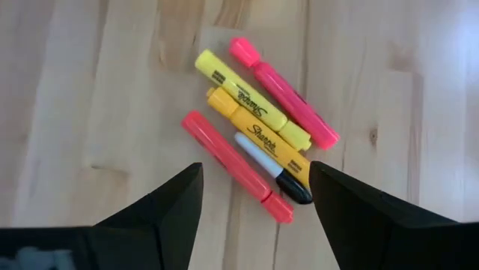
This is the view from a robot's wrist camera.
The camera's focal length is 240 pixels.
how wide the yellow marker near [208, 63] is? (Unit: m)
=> 0.016 meters
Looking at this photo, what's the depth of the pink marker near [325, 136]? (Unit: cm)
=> 20.7 centimeters
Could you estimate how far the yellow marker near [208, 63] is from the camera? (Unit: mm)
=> 205 millimeters
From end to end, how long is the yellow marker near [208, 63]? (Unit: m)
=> 0.121 meters
